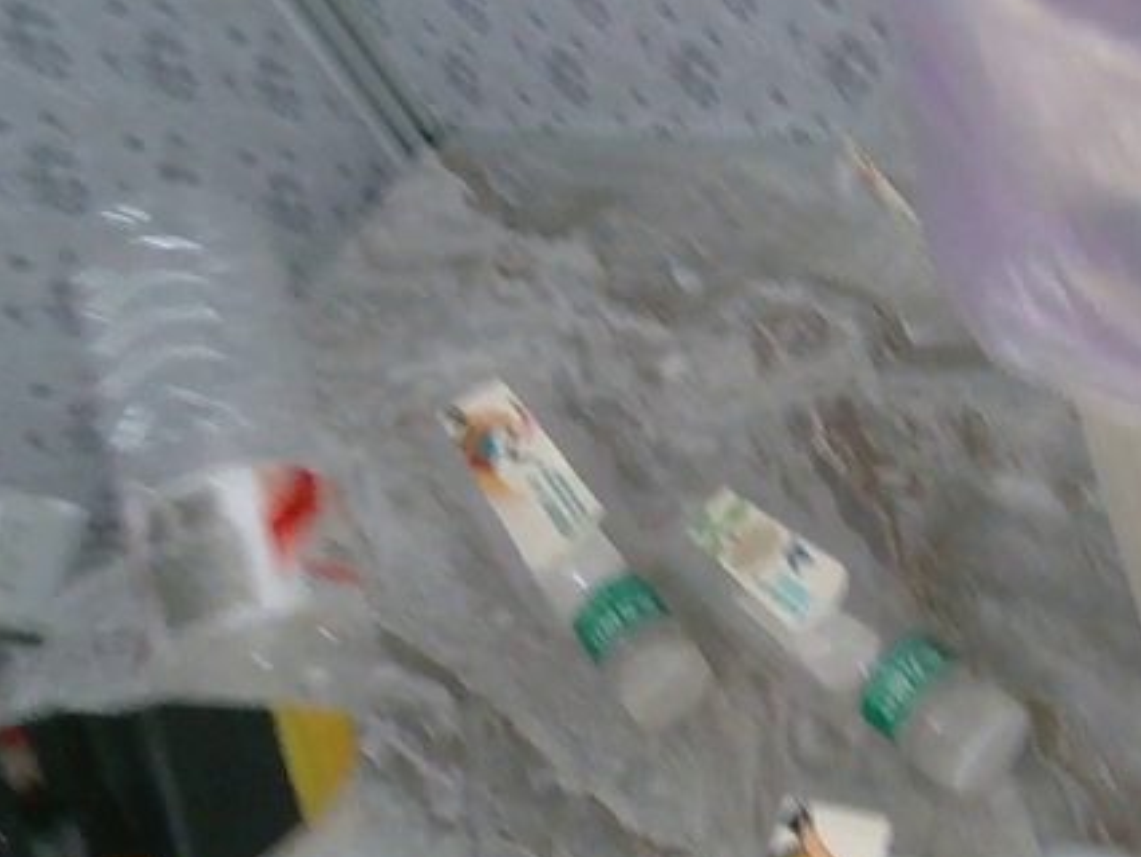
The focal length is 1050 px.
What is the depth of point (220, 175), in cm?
78.4
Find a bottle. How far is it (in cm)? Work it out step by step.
Location: (753, 571)
Opposite edges: (689, 518), (1007, 767)
Span in pixels = sqrt((1007 - 689)^2 + (767 - 518)^2) = 404 px
Real span ≈ 16.0 cm
Depth = focal length * real span / span in pixels = 1050 * 16.0 / 404 = 41.6 cm
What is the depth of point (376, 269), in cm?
77.8
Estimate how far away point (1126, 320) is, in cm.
16.9
